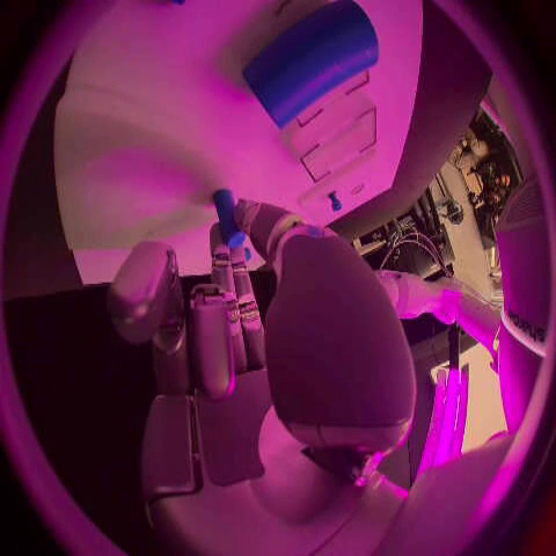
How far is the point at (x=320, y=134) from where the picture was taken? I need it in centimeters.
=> 9.6 cm.
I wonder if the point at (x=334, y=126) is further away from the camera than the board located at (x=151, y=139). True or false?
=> True.
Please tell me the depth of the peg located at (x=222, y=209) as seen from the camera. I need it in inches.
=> 4.4 in.
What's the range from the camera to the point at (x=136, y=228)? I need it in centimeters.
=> 10.4 cm.
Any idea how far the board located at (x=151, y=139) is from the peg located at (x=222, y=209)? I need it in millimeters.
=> 65 mm.
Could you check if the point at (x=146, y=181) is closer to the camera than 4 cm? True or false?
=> False.
